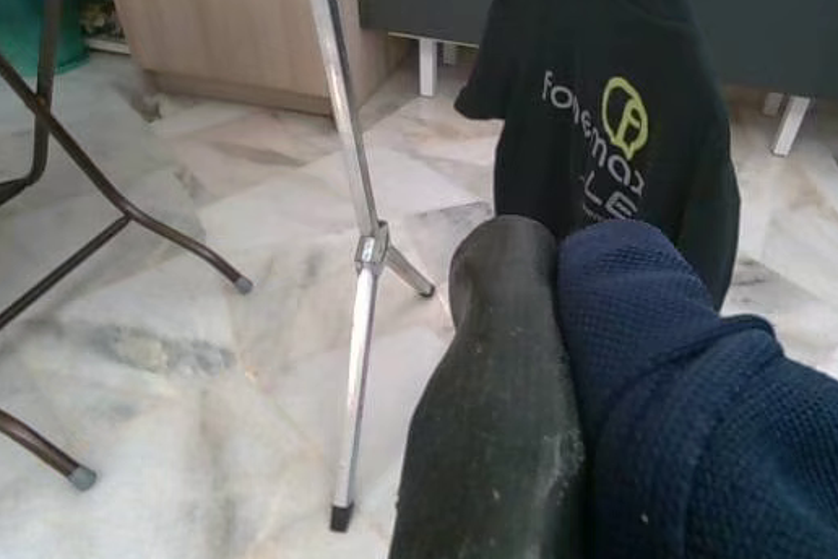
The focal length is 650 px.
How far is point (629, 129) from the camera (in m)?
0.528
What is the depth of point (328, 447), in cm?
93.3
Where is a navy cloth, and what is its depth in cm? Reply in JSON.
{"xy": [726, 527], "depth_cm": 8.0}
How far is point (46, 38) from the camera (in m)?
0.944
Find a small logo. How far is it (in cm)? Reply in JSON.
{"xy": [629, 134], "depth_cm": 53.0}
